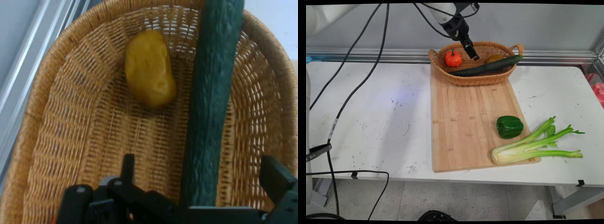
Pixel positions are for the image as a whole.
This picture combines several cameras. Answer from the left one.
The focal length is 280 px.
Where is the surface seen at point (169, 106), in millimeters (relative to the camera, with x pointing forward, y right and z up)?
(343, 24, 6)

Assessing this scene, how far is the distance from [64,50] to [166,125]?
0.475ft

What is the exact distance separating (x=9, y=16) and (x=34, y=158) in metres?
0.188

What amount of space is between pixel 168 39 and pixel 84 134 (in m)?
0.156

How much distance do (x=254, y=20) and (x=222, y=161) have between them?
0.151 m

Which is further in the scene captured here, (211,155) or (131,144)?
(131,144)

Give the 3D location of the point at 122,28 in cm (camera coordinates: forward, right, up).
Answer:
(34.2, -3.2, 10.0)

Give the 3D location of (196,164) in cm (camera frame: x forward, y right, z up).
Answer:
(27.3, 4.5, -5.2)

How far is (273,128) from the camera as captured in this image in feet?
0.918

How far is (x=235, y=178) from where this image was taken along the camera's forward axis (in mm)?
305

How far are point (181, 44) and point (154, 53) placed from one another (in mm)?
53

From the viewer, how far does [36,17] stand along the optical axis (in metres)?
0.371

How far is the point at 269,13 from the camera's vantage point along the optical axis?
1.219 ft

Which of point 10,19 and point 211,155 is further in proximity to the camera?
point 10,19

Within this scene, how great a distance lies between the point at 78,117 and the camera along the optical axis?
338 mm

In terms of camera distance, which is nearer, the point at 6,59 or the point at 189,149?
the point at 189,149

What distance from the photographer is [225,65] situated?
262mm

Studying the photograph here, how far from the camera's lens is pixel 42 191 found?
294mm

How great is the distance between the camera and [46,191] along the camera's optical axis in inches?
11.71

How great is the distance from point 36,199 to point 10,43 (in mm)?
197

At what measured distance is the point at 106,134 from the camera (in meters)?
0.340
